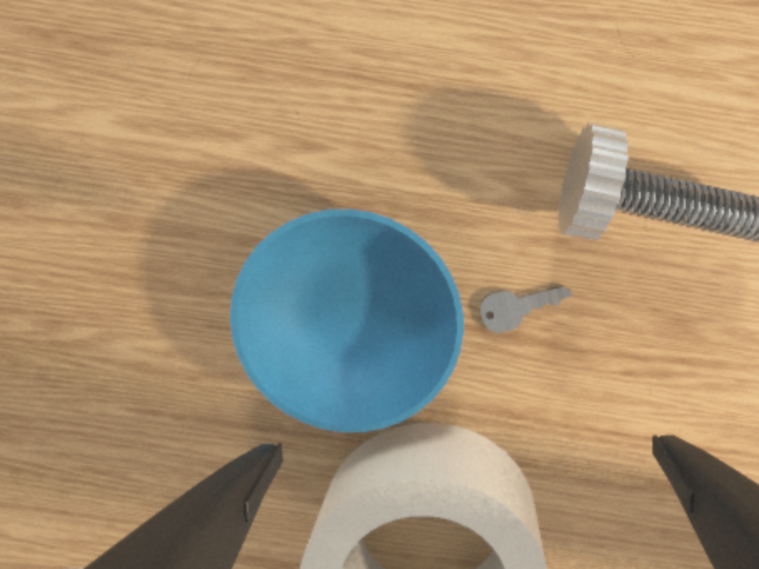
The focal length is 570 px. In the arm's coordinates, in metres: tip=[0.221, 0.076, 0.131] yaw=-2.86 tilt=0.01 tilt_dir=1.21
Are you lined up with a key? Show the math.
Key: pixel (517, 306)
Where the gripper would land: (465, 317)
Offset right in the picture ≈ 0.025 m
Offset up in the picture ≈ 0.006 m
Picture right, in the arm's axes = (cos(yaw), sin(yaw)) = (cos(-2.86), sin(-2.86)) = (-0.961, -0.278)
Picture up, in the arm's axes = (-sin(yaw), cos(yaw)) = (0.278, -0.961)
Move = offset right · picture right + offset up · picture up = 0.025 · (-0.961, -0.278) + 0.006 · (0.278, -0.961) = (-0.022, -0.013) m
Goal = tip + move = (0.221, 0.076) + (-0.022, -0.013) = (0.199, 0.063) m
Distance to move = √((-0.022)² + (-0.013)²) = 0.026 m
Lined up (within 0.02 m)? 0.026 ≥ 0.02, so no
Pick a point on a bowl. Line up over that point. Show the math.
Bowl: pixel (347, 321)
Where the gripper would land: (465, 317)
Offset right in the picture ≈ -0.057 m
Offset up in the picture ≈ 0.000 m
Picture right, in the arm's axes = (cos(yaw), sin(yaw)) = (cos(-2.86), sin(-2.86)) = (-0.961, -0.278)
Picture up, in the arm's axes = (-sin(yaw), cos(yaw)) = (0.278, -0.961)
Move = offset right · picture right + offset up · picture up = -0.057 · (-0.961, -0.278) + 0.000 · (0.278, -0.961) = (0.055, 0.016) m
Goal = tip + move = (0.221, 0.076) + (0.055, 0.016) = (0.276, 0.092) m
Distance to move = √(0.055² + 0.016²) = 0.057 m
Lined up before moving (within 0.02 m)? 0.057 ≥ 0.02, so no
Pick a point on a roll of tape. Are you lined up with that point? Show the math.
Roll of tape: pixel (432, 486)
Where the gripper would land: (465, 317)
Offset right in the picture ≈ -0.016 m
Offset up in the picture ≈ -0.060 m
Picture right, in the arm's axes = (cos(yaw), sin(yaw)) = (cos(-2.86), sin(-2.86)) = (-0.961, -0.278)
Picture up, in the arm's axes = (-sin(yaw), cos(yaw)) = (0.278, -0.961)
Move = offset right · picture right + offset up · picture up = -0.016 · (-0.961, -0.278) + (-0.060) · (0.278, -0.961) = (-0.001, 0.062) m
Goal = tip + move = (0.221, 0.076) + (-0.001, 0.062) = (0.220, 0.138) m
Distance to move = √((-0.001)² + 0.062²) = 0.062 m
Lined up (within 0.02 m)? 0.062 ≥ 0.02, so no
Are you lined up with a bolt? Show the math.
Bolt: pixel (653, 196)
Where the gripper would land: (465, 317)
Offset right in the picture ≈ 0.078 m
Offset up in the picture ≈ 0.061 m
Picture right, in the arm's axes = (cos(yaw), sin(yaw)) = (cos(-2.86), sin(-2.86)) = (-0.961, -0.278)
Picture up, in the arm's axes = (-sin(yaw), cos(yaw)) = (0.278, -0.961)
Move = offset right · picture right + offset up · picture up = 0.078 · (-0.961, -0.278) + 0.061 · (0.278, -0.961) = (-0.058, -0.080) m
Goal = tip + move = (0.221, 0.076) + (-0.058, -0.080) = (0.163, -0.004) m
Distance to move = √((-0.058)² + (-0.080)²) = 0.099 m
Lined up (within 0.02 m)? 0.099 ≥ 0.02, so no
